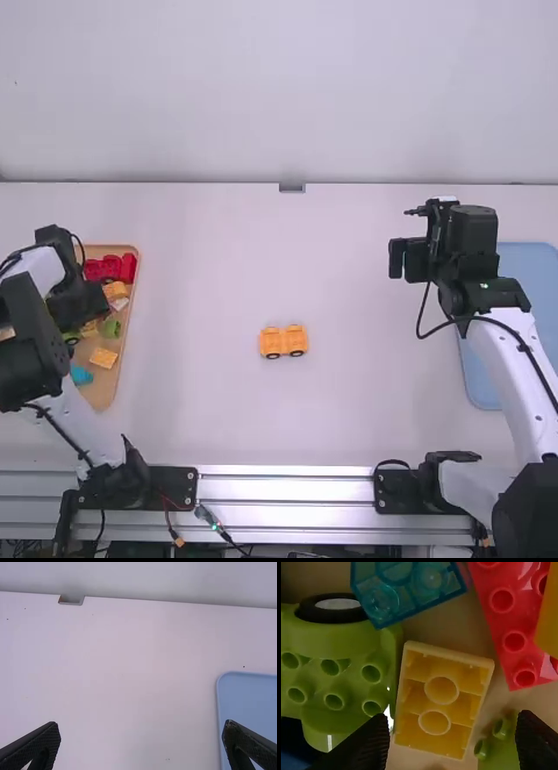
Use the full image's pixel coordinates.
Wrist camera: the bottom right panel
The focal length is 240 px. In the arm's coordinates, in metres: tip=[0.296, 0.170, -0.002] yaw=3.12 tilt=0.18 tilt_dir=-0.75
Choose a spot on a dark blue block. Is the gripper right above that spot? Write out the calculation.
Dark blue block: pixel (284, 742)
Spot straight below the gripper: (453, 726)
Error right in the picture ≈ -0.069 m
Error up in the picture ≈ -0.009 m
Picture right, in the arm's axes = (cos(yaw), sin(yaw)) = (cos(3.12), sin(3.12)) = (-1.000, 0.022)
Picture up, in the arm's axes = (-sin(yaw), cos(yaw)) = (-0.022, -1.000)
Move = error right × picture right + error up × picture up = -0.069 × (-1.000, 0.022) + (-0.009) × (-0.022, -1.000) = (0.069, 0.007) m
New position = tip + move = (0.296, 0.170) + (0.069, 0.007) = (0.365, 0.177) m
Distance to move = √(0.069² + 0.007²) = 0.069 m
Lined up (within 0.02 m)? 0.069 ≥ 0.02, so no
